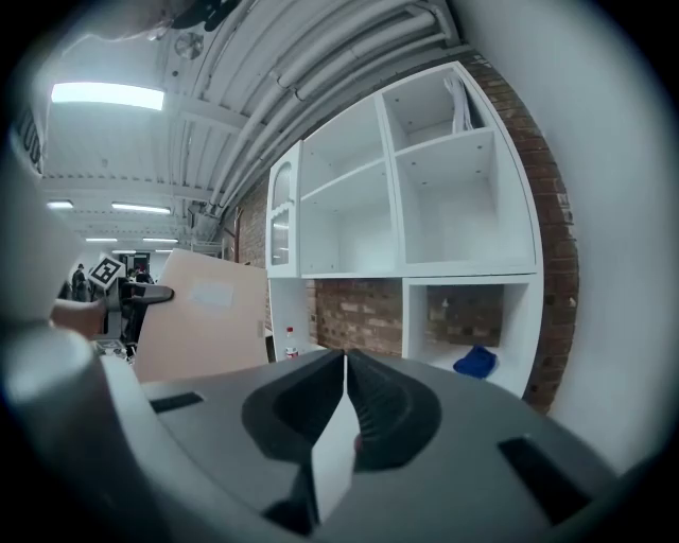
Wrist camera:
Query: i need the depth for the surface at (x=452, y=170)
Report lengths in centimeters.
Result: 39 centimeters
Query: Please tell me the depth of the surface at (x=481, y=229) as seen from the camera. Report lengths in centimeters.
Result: 42 centimeters
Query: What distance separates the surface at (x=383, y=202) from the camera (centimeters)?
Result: 64 centimeters
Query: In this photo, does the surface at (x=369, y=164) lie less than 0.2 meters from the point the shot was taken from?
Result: No
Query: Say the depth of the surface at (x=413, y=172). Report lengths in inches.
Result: 17 inches
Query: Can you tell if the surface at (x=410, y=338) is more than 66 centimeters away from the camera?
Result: No
